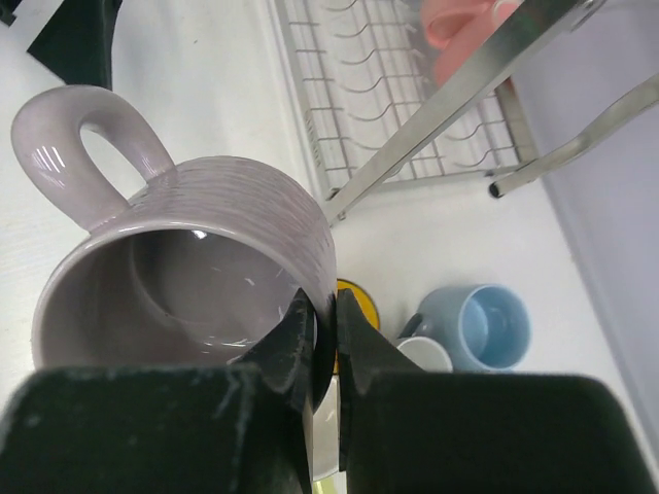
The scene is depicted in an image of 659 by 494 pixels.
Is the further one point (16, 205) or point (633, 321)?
point (633, 321)

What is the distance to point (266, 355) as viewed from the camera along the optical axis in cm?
8.5

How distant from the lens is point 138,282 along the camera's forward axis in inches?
6.47

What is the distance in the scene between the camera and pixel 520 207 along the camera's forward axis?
1.866 feet

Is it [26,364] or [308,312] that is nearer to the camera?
[308,312]

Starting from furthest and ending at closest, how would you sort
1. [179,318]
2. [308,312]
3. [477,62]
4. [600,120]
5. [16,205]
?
[16,205] > [600,120] > [477,62] > [179,318] > [308,312]

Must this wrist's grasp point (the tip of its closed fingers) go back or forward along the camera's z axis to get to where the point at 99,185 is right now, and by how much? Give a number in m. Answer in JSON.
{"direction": "back", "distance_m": 0.038}

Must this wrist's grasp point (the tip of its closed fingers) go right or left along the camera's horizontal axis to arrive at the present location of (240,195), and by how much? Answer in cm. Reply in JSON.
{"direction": "left", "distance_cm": 2.8}

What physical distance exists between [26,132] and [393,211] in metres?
0.438

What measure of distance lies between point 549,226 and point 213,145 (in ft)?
1.555

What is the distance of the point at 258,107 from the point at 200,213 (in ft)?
1.373

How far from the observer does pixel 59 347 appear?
0.123m

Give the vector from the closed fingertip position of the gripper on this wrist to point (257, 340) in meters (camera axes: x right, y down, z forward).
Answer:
(-0.032, 0.024, 0.033)

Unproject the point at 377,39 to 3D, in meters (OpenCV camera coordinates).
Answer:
(0.065, -0.297, 0.563)

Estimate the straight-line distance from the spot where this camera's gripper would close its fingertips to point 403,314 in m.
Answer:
0.351

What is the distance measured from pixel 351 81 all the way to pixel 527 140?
24.3 cm

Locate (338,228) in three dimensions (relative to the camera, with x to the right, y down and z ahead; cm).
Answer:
(0.9, -2.5, 48.4)

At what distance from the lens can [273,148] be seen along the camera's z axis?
485mm

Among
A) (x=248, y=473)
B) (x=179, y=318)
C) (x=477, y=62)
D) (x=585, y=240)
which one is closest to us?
(x=248, y=473)

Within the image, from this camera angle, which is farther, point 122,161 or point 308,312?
point 122,161

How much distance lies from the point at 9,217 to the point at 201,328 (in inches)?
13.47

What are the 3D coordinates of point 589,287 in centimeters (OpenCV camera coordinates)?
(37.3, 5.5, 57.3)

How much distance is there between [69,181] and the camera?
0.351 ft

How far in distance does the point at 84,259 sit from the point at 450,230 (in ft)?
1.554

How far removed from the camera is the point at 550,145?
59.4cm

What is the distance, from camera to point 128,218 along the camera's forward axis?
0.358 feet

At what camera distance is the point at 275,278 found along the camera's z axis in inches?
7.15
